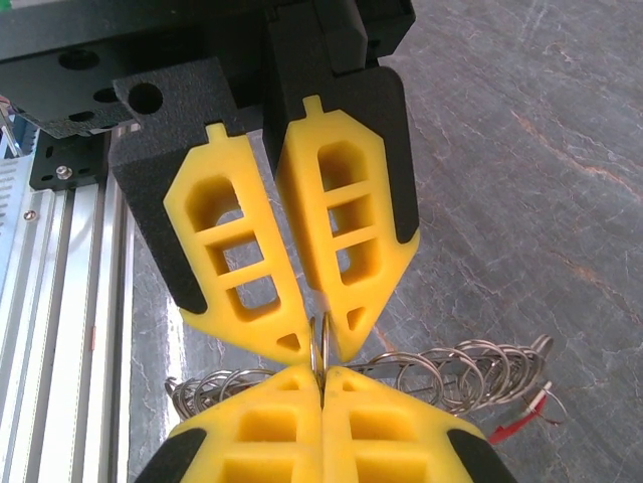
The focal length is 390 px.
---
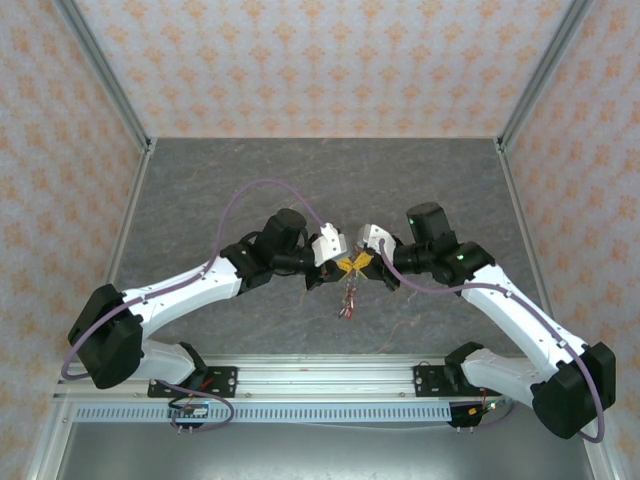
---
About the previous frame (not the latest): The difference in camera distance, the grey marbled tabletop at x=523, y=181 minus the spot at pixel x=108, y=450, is 10 centimetres.
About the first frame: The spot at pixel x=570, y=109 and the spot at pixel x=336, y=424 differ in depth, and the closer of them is the spot at pixel x=336, y=424.
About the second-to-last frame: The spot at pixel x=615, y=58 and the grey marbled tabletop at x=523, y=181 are 23 centimetres apart.
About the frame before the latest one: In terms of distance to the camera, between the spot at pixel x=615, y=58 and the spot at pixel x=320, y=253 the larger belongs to the spot at pixel x=615, y=58.
